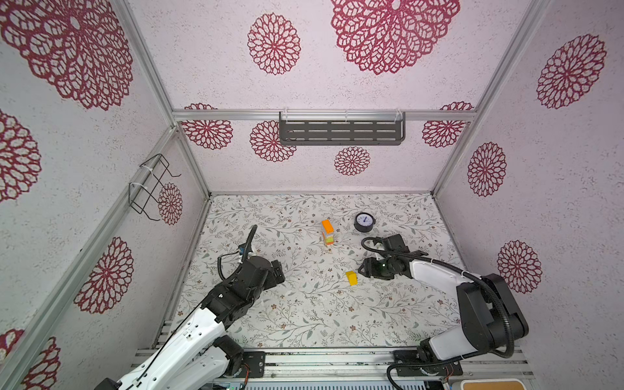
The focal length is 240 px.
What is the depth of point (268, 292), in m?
0.905
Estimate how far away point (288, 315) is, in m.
0.856
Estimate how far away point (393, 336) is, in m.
0.814
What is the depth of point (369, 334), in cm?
81.6
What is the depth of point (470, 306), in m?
0.458
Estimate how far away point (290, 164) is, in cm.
115.1
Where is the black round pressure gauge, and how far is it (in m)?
(364, 222), 1.093 m
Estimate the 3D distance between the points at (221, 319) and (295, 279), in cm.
46.0
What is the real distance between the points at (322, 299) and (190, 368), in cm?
46.4
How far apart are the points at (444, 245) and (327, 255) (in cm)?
51.2
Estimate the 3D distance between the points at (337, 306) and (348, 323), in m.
0.065
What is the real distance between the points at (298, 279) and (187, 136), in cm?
76.1
